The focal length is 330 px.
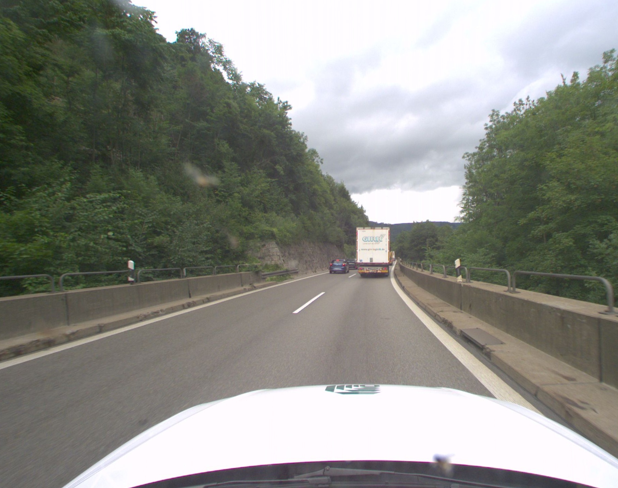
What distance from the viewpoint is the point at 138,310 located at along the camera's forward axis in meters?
9.91

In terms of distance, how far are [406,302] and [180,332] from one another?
7.25 metres

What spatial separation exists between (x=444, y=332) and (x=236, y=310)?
630 cm

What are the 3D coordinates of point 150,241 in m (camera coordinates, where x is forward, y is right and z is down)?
(16.31, -7.16, -0.07)

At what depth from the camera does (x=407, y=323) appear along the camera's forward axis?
759cm

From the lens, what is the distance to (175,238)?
707 inches

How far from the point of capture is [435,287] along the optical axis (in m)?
11.3

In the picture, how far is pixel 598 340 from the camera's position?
3.22 metres

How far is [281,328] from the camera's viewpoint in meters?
7.61

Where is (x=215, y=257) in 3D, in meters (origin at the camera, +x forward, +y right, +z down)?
(22.36, -5.86, 0.92)

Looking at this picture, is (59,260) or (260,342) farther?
(59,260)

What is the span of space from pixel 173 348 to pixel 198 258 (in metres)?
13.5

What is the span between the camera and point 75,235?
11953 millimetres

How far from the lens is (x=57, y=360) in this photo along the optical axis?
18.8ft

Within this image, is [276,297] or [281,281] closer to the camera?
[276,297]

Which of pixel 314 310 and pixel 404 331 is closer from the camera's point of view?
pixel 404 331

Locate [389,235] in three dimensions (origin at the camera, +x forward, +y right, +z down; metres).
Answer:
(24.44, 6.11, -0.63)

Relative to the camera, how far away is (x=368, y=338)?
6359 millimetres

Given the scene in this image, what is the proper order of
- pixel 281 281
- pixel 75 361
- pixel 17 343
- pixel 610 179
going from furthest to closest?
pixel 281 281 > pixel 610 179 > pixel 17 343 > pixel 75 361

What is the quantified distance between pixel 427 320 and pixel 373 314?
5.32ft

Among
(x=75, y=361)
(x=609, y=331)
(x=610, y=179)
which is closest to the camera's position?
(x=609, y=331)

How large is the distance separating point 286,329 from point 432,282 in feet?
22.0

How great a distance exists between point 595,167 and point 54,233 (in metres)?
21.0
